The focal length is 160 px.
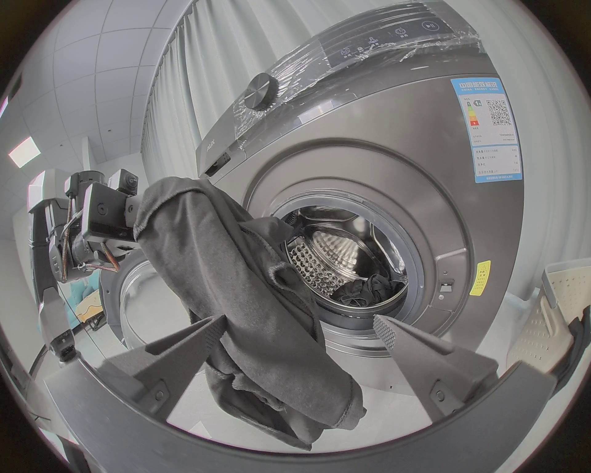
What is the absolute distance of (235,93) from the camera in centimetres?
66.6

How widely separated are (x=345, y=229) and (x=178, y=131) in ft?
5.608

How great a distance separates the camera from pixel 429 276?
17.7 centimetres

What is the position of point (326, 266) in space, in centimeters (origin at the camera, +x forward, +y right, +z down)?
(63.5, 12.2, 12.4)

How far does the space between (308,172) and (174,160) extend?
1979 millimetres

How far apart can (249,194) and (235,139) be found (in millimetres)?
108

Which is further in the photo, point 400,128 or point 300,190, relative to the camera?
point 300,190

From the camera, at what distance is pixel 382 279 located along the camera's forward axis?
45.1 centimetres

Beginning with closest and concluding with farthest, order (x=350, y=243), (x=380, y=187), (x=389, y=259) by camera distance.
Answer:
(x=380, y=187) < (x=389, y=259) < (x=350, y=243)

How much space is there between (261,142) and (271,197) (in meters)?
0.098

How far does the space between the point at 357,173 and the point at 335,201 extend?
1.84 inches

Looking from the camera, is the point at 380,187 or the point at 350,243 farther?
the point at 350,243

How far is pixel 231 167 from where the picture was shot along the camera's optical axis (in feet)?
0.974

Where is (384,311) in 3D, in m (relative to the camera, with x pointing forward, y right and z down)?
(0.304, 0.195, 0.165)

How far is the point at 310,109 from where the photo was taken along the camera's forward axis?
0.168 m

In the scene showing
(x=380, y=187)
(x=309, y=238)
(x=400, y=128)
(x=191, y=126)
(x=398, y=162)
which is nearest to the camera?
(x=400, y=128)

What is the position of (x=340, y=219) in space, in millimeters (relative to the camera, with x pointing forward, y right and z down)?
(549, 157, -58)

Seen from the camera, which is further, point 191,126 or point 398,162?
point 191,126

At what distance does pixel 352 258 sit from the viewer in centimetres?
59.4

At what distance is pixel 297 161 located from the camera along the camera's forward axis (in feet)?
0.733

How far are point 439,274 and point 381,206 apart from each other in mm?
125

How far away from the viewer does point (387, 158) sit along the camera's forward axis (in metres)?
0.155

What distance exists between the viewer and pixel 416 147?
0.128 metres
